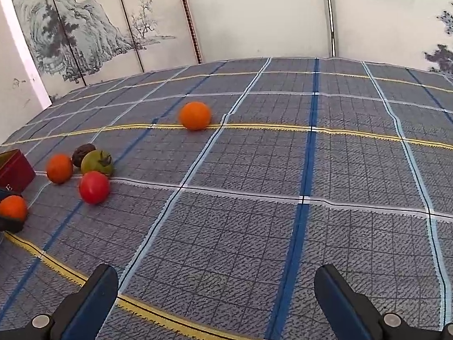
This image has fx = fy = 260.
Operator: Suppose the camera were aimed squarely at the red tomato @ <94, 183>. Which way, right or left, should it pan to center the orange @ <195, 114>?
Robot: Right
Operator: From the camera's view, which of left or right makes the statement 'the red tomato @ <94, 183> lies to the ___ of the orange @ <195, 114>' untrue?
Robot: Right
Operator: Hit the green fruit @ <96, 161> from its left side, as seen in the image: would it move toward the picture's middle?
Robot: Yes
